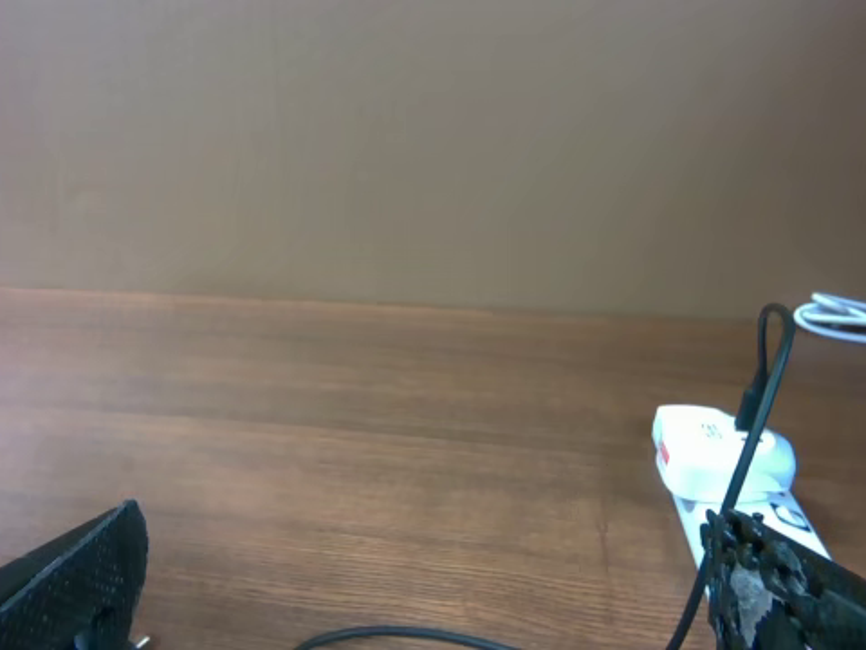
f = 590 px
is the socket at (720, 450) left of the jaws
(yes/no) Answer: no
How far forward along the gripper's pointing direction does the socket at (720, 450) sit relative to the gripper's fingertips (millimeters)? Leave out the unit. Answer: 196
